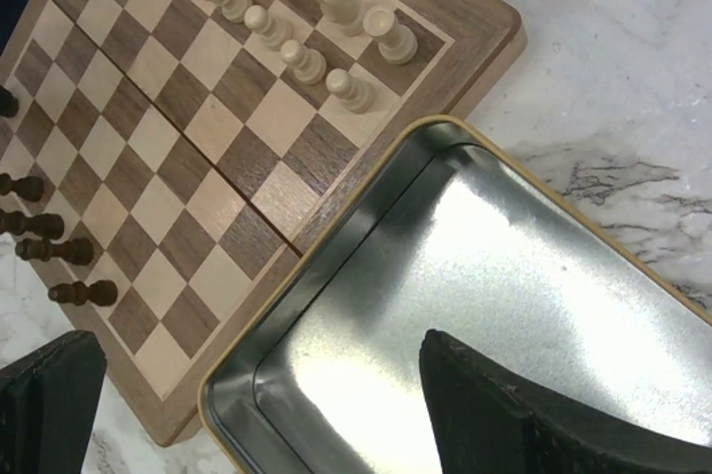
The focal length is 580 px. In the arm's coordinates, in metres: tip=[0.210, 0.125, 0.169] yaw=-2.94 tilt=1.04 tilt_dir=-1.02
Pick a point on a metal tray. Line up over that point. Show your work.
Metal tray: at (457, 253)
Spot straight below the gripper: (429, 328)
Gap right in the image ≈ 0.015 m
Gap up in the image ≈ 0.036 m
Image right, in the arm's axes = (cos(yaw), sin(yaw)) = (cos(-2.94), sin(-2.94)) = (-0.980, -0.200)
Image up, in the arm's axes = (-sin(yaw), cos(yaw)) = (0.200, -0.980)
Move = gap right × image right + gap up × image up = 0.015 × (-0.980, -0.200) + 0.036 × (0.200, -0.980) = (-0.007, -0.038) m
Goal = tip + move = (0.210, 0.125) + (-0.007, -0.038) = (0.203, 0.087) m
Distance to move = √((-0.007)² + (-0.038)²) = 0.039 m
Lined up already (within 0.02 m)? 0.039 ≥ 0.02, so no
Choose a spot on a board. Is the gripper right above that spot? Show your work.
Board: at (202, 159)
Spot straight below the gripper: (429, 328)
Gap right in the image ≈ -0.115 m
Gap up in the image ≈ 0.093 m
Image right, in the arm's axes = (cos(yaw), sin(yaw)) = (cos(-2.94), sin(-2.94)) = (-0.980, -0.200)
Image up, in the arm's axes = (-sin(yaw), cos(yaw)) = (0.200, -0.980)
Move = gap right × image right + gap up × image up = -0.115 × (-0.980, -0.200) + 0.093 × (0.200, -0.980) = (0.131, -0.068) m
Goal = tip + move = (0.210, 0.125) + (0.131, -0.068) = (0.341, 0.057) m
Distance to move = √(0.131² + (-0.068)²) = 0.148 m
Lined up (within 0.02 m)? 0.148 ≥ 0.02, so no
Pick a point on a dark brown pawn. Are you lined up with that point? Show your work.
Dark brown pawn: at (76, 293)
Spot straight below the gripper: (429, 328)
Gap right in the image ≈ -0.186 m
Gap up in the image ≈ 0.020 m
Image right, in the arm's axes = (cos(yaw), sin(yaw)) = (cos(-2.94), sin(-2.94)) = (-0.980, -0.200)
Image up, in the arm's axes = (-sin(yaw), cos(yaw)) = (0.200, -0.980)
Move = gap right × image right + gap up × image up = -0.186 × (-0.980, -0.200) + 0.020 × (0.200, -0.980) = (0.186, 0.018) m
Goal = tip + move = (0.210, 0.125) + (0.186, 0.018) = (0.396, 0.143) m
Distance to move = √(0.186² + 0.018²) = 0.187 m
Lined up (within 0.02 m)? 0.187 ≥ 0.02, so no
